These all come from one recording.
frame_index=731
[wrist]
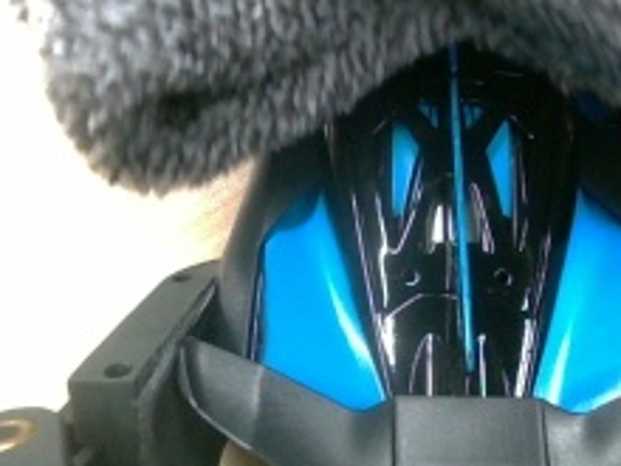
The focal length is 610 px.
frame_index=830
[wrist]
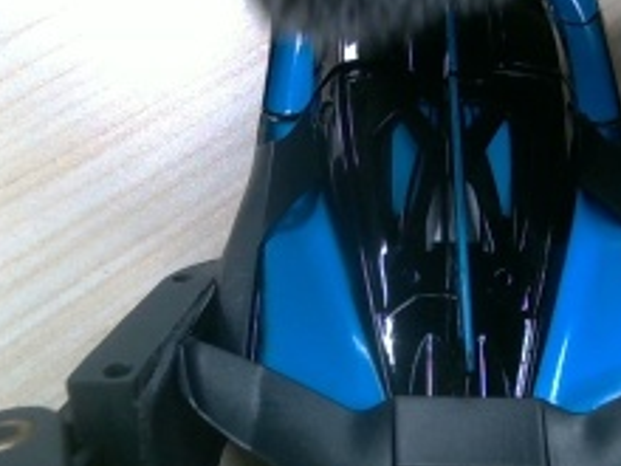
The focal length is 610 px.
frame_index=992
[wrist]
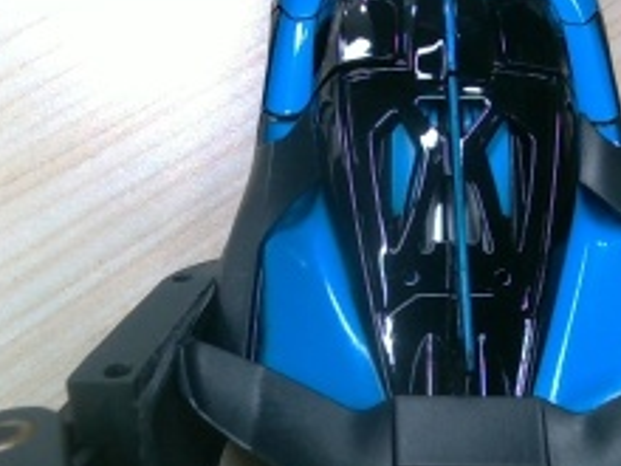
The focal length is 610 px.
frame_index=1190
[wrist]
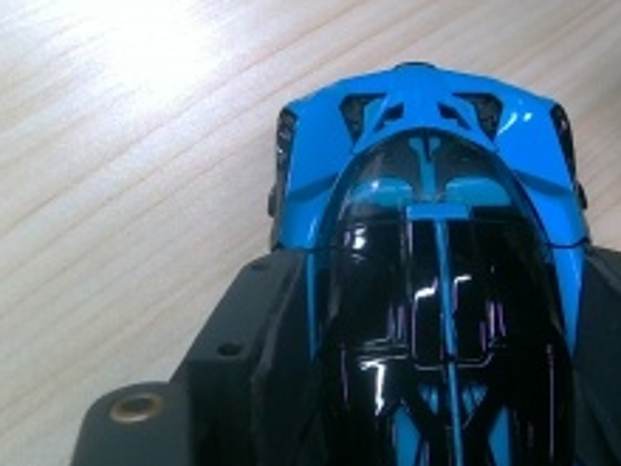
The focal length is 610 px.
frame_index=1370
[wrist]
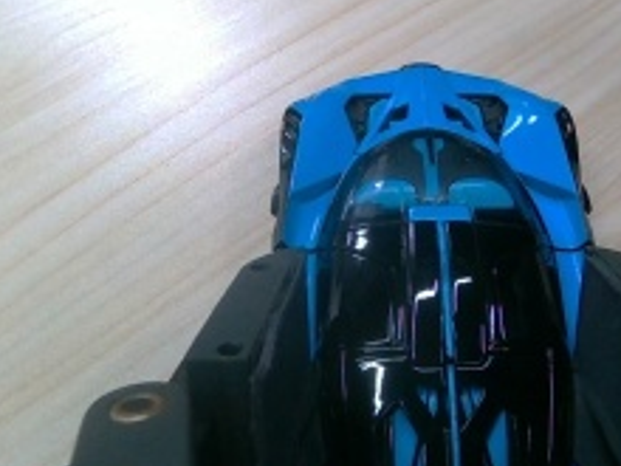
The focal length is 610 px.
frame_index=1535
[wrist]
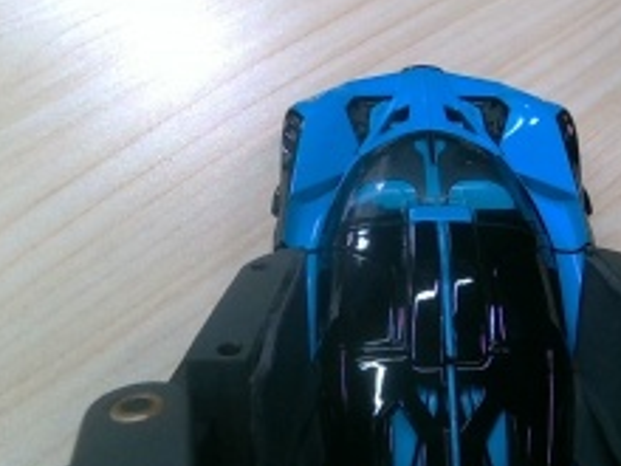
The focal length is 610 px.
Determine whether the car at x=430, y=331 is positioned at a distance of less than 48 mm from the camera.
nope
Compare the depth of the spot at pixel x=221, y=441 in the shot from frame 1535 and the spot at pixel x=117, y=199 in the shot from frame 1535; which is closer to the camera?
spot at pixel x=221, y=441 in the shot from frame 1535
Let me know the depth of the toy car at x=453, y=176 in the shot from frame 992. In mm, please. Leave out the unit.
76
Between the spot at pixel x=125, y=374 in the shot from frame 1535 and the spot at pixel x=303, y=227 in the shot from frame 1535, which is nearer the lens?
spot at pixel x=303, y=227 in the shot from frame 1535
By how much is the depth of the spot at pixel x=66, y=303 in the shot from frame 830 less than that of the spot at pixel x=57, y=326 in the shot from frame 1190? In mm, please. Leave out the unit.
26
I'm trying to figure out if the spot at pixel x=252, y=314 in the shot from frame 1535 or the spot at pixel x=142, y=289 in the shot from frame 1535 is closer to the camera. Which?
spot at pixel x=252, y=314 in the shot from frame 1535
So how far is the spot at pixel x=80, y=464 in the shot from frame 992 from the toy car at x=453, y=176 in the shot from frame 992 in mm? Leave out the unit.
52
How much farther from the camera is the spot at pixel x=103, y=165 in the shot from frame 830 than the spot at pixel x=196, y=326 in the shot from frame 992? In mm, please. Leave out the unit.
59
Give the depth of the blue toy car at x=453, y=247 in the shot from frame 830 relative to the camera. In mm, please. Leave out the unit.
73
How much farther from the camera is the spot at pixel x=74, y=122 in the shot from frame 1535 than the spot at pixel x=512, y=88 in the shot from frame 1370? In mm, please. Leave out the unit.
42
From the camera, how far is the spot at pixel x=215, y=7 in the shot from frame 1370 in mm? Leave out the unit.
205
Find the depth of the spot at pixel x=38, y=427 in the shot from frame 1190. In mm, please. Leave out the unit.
131
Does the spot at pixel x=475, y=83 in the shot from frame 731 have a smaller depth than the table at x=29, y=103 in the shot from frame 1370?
yep
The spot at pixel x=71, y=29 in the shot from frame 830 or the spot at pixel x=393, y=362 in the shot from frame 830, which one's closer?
spot at pixel x=393, y=362 in the shot from frame 830
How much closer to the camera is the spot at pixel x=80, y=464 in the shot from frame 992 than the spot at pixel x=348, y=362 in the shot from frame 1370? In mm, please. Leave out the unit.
22
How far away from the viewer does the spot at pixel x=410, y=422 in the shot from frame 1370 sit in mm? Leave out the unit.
79
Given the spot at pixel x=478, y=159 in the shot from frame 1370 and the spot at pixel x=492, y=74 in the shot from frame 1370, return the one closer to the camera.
spot at pixel x=478, y=159 in the shot from frame 1370
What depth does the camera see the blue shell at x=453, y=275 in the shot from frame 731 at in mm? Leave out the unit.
72
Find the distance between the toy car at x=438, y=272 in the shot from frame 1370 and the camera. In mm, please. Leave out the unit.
88
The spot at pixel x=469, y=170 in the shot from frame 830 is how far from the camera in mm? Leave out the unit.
77
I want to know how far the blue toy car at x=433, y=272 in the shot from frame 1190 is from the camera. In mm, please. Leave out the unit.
88
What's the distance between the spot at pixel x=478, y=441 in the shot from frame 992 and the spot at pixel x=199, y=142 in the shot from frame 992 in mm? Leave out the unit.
97
